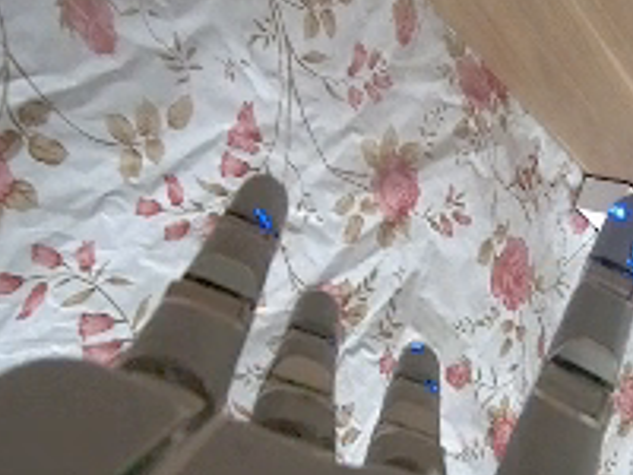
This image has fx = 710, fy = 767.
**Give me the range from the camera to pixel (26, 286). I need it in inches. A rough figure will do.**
Approximately 20 inches.

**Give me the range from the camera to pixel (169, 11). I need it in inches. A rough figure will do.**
Approximately 21 inches.

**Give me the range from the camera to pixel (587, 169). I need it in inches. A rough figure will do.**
Approximately 34 inches.

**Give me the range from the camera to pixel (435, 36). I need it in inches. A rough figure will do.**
Approximately 27 inches.

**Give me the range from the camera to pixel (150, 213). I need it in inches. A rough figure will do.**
Approximately 22 inches.

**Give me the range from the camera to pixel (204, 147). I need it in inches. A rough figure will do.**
Approximately 22 inches.

